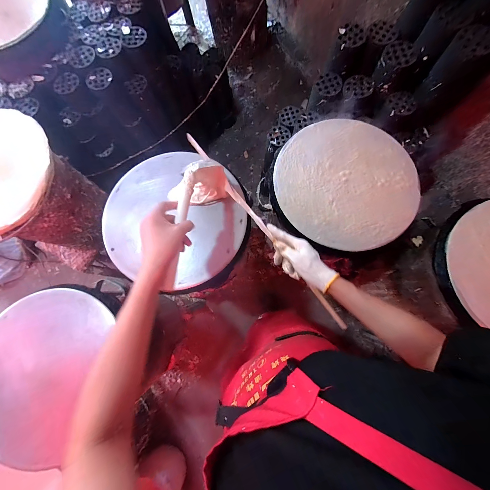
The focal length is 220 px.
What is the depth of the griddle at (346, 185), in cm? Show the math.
Edge pixels: (273, 185), (420, 185)
Real size ≈ 38.0 cm
Apparent size = 420 − 273 = 147 px
Depth = focal length × real size ÷ apparent size = 220 × 38.0 ÷ 147 = 56.9 cm
